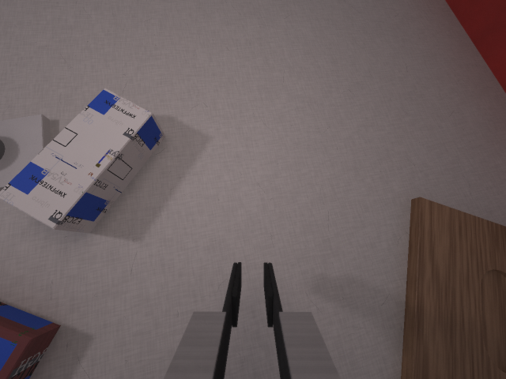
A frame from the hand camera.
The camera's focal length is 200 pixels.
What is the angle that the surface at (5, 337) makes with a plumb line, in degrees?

approx. 90 degrees

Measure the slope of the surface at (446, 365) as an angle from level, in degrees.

approx. 0 degrees

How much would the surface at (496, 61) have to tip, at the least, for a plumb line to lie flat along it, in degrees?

approx. 0 degrees

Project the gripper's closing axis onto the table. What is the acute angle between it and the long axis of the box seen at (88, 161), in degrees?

approx. 63 degrees

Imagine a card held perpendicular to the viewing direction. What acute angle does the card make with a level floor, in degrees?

approx. 18 degrees

